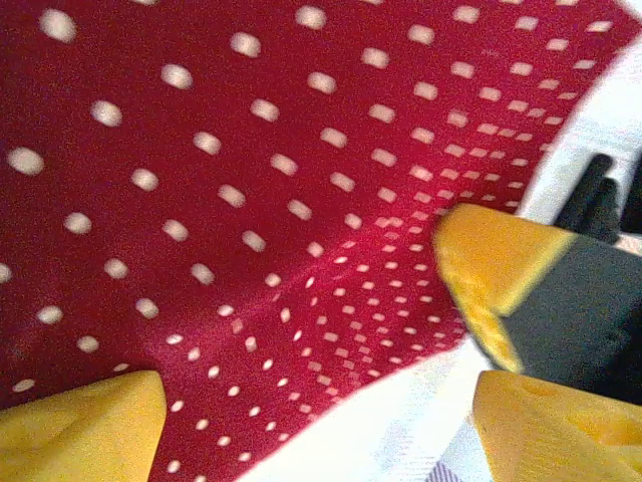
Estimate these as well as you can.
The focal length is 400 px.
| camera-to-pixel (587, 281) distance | 4.9 in |
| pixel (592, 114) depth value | 12.8 in |
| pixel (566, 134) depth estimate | 11.8 in |
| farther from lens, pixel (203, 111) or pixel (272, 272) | pixel (272, 272) |
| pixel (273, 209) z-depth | 3.7 in |
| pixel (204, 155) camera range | 3.1 in |
